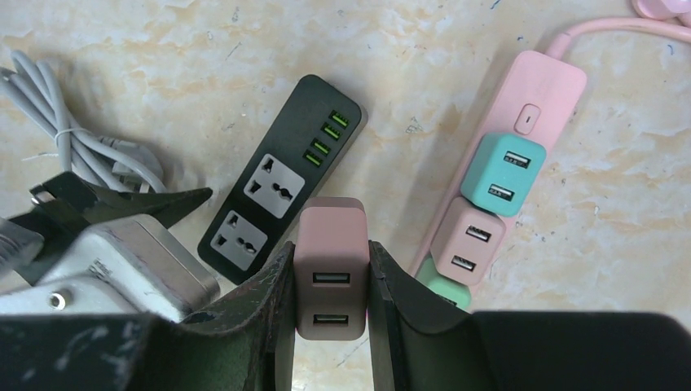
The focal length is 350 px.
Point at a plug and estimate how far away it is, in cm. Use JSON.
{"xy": [332, 246], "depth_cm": 12.2}
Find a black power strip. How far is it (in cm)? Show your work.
Position in the image: (318, 125)
Opposite edges: (219, 272), (339, 91)
Size in the image = sqrt((339 - 219)**2 + (272 - 91)**2) = 217 px
Real size ~ 15.6 cm
Distance from the camera = focal length * real size / size in the image = 350 * 15.6 / 217 = 25.2 cm
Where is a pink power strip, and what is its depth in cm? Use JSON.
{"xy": [539, 95], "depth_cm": 21.0}
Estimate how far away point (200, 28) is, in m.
0.264
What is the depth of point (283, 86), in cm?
26.2
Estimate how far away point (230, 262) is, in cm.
25.9
